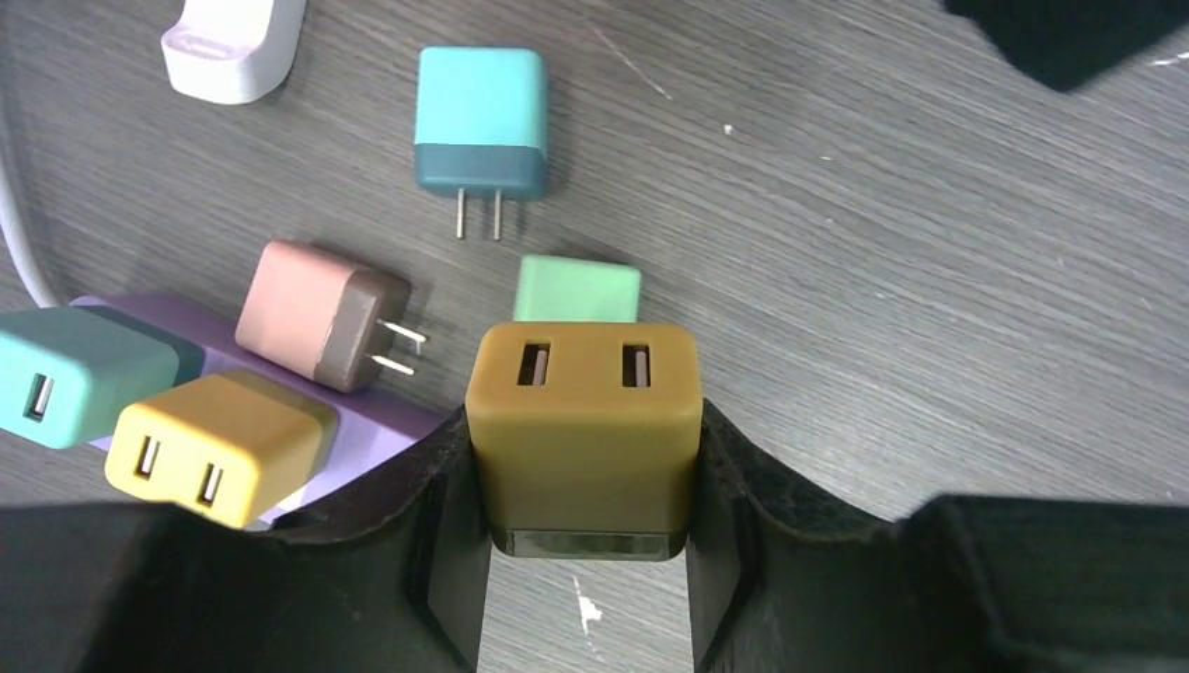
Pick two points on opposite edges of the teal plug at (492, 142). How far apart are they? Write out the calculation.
True span ≈ 4.2 cm
Opposite edges: (415, 141), (545, 144)
Span in the image = √((545 − 415)² + (144 − 141)²) = 130 px
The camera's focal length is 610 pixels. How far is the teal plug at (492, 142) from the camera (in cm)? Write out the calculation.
Distance = focal length × true span ÷ span in the image = 610 × 4.2 ÷ 130 = 19.7 cm
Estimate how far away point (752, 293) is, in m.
0.221
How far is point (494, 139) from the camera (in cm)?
19.2
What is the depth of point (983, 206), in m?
0.215
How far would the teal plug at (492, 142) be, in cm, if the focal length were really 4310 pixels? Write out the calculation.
Distance = focal length × true span ÷ span in the image = 4310 × 4.2 ÷ 130 = 139.2 cm
